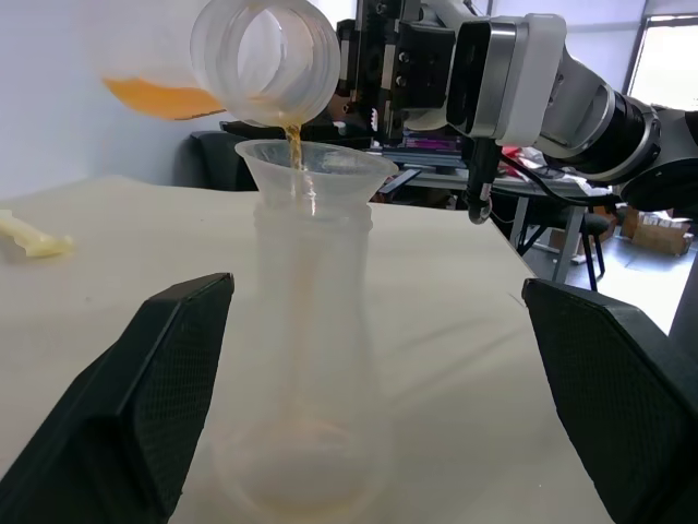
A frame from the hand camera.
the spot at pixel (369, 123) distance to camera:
8.2 in
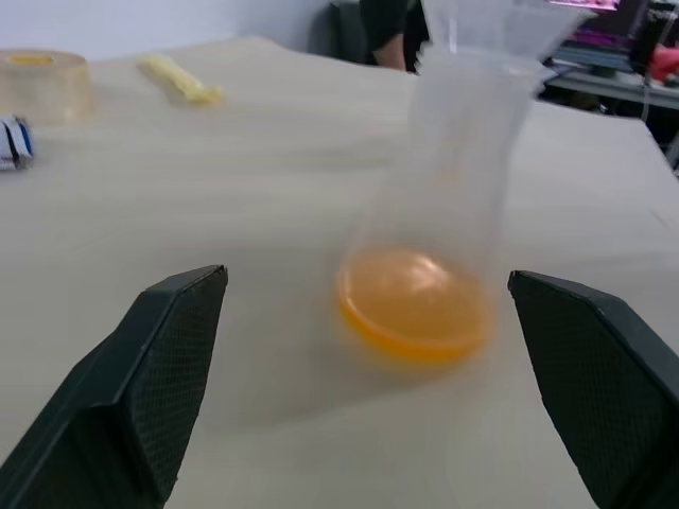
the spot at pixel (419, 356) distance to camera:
7.2 in
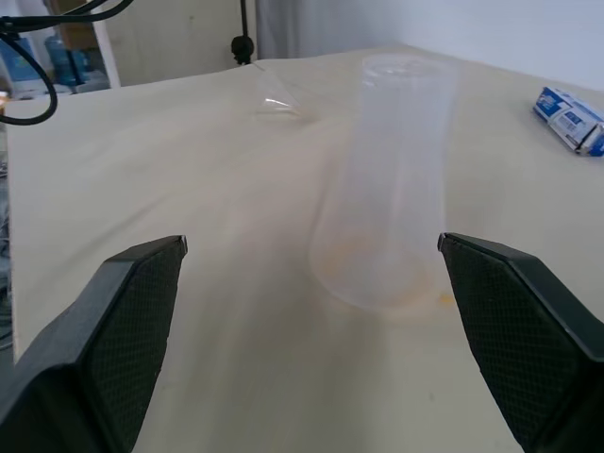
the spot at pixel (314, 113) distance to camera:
19.8 in
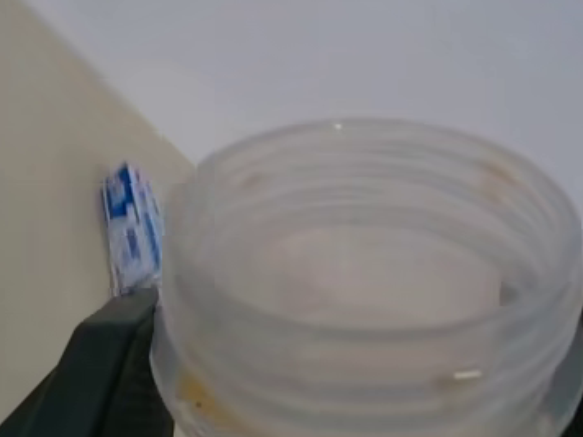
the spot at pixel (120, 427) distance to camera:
2.6 in
